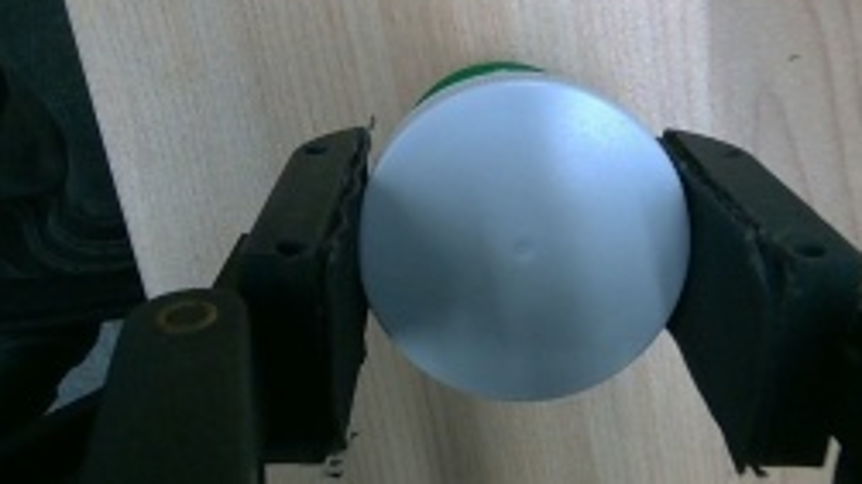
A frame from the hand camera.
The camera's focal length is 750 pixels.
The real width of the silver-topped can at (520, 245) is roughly 4cm.
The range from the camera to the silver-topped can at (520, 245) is 9cm.
